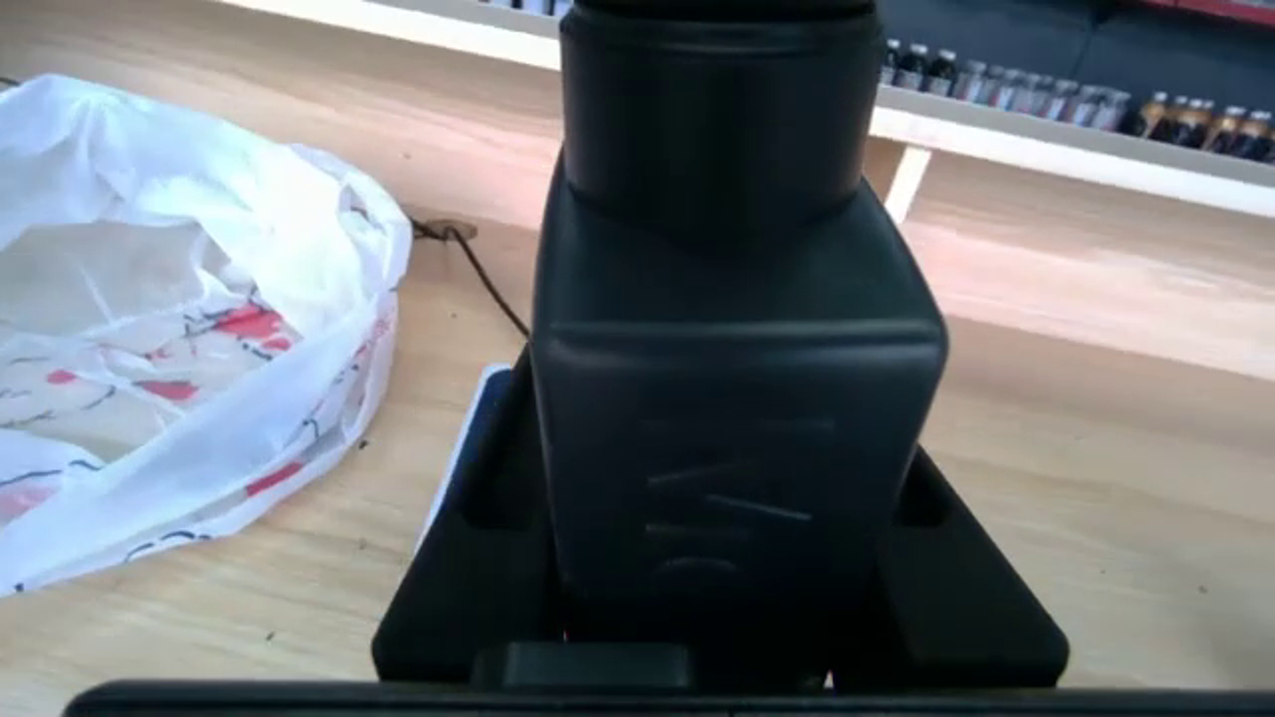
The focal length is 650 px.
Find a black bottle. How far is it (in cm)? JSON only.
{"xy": [742, 335], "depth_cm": 5.6}
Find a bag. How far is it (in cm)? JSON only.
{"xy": [206, 245], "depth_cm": 44.4}
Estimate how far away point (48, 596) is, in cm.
24.4
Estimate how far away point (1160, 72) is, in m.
1.82
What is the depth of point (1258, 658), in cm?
32.0
